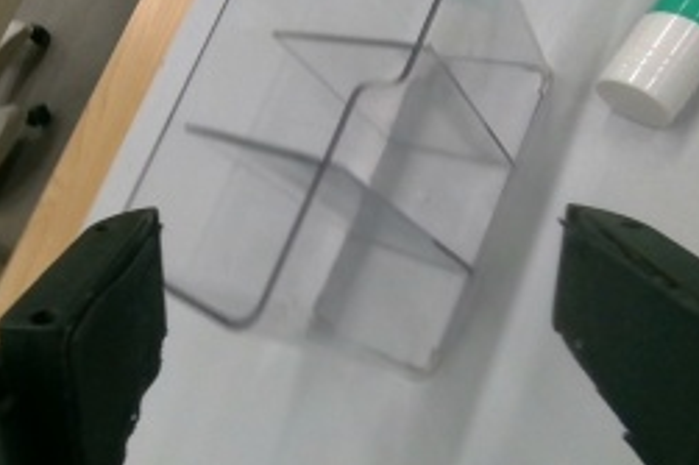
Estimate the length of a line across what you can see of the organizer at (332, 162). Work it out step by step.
Real size ≈ 11.2 cm
Edge pixels: (201, 55), (507, 174)
Size in pixels = √((507 - 201)² + (174 - 55)²) = 328 px
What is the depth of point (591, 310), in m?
0.09
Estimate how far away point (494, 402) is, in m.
0.20
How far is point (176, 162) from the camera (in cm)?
17.9
